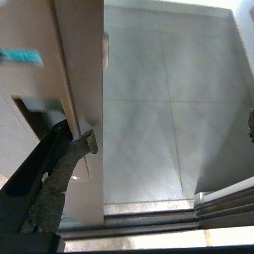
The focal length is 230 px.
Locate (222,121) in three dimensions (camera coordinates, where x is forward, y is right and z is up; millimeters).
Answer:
(1381, 597, 37)

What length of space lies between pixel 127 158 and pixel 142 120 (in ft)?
0.817

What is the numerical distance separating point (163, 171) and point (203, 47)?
37.12 inches

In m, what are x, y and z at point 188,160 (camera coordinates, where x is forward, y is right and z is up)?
(1.278, 0.354, -0.188)

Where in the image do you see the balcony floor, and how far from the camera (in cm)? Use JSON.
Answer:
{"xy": [167, 106], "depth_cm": 138.6}

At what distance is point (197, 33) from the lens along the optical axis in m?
1.616

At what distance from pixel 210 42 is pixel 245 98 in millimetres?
483

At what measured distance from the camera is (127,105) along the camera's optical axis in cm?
136.7

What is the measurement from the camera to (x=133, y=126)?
1320mm

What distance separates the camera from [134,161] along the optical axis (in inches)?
49.13

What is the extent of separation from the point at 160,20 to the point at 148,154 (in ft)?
3.272

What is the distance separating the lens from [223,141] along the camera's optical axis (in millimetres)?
1335

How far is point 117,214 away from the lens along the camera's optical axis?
113.8 centimetres

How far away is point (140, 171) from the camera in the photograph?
1.231 meters

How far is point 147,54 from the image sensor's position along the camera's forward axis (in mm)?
1512

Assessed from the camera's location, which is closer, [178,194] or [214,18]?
[178,194]
